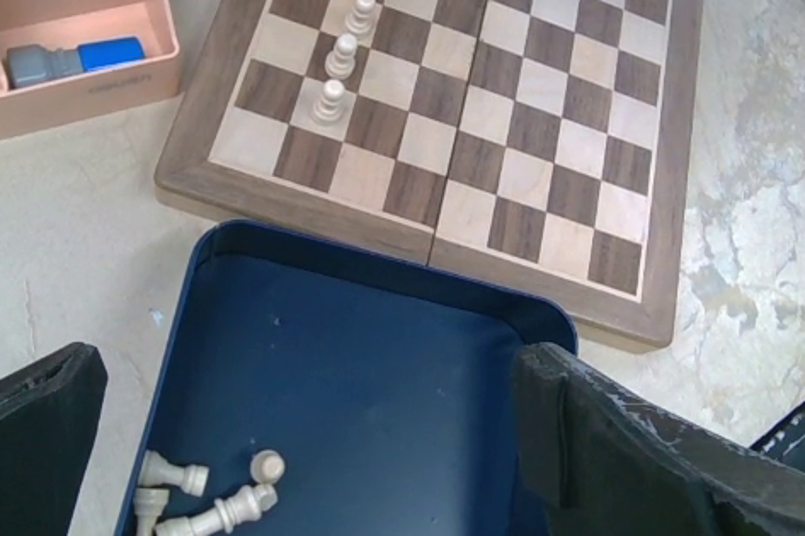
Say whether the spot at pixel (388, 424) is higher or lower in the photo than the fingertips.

lower

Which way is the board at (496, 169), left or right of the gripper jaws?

right

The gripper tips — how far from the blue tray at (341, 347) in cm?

23 centimeters

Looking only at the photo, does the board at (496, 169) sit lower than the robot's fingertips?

no

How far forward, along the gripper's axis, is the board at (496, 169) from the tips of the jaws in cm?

22 centimeters

